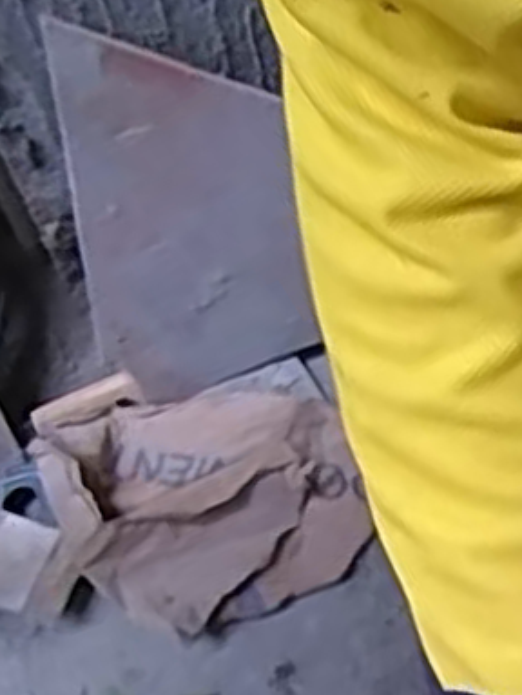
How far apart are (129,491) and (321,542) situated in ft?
0.65

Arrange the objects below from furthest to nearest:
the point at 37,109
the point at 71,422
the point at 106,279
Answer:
1. the point at 71,422
2. the point at 106,279
3. the point at 37,109

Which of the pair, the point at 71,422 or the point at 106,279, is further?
the point at 71,422

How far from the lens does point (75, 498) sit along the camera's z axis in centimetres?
119.3

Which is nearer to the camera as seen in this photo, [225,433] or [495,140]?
[495,140]

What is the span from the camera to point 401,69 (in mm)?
276

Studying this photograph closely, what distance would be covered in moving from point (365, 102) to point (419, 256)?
0.125ft

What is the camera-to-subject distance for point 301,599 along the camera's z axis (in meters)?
1.22

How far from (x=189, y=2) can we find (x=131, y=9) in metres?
0.05

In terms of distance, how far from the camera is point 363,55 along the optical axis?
279 mm

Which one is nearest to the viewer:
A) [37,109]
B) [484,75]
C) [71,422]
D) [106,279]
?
[484,75]

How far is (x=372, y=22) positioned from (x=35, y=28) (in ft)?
2.29

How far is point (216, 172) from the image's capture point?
107.5 cm

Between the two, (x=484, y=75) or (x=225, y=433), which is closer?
(x=484, y=75)

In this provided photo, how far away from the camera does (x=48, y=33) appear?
0.93 meters

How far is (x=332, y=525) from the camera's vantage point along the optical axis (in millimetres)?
1236

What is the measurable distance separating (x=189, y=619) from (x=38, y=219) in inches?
15.81

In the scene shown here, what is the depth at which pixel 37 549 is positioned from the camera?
3.997ft

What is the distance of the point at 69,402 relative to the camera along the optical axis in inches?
49.78

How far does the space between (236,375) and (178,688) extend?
31.6cm

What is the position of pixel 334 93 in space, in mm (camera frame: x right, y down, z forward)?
(18, -61, 296)

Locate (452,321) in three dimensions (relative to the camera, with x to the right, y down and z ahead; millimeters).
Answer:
(46, -6, 293)

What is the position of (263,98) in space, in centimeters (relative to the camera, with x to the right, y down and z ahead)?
(0.3, -20.9, 103.8)
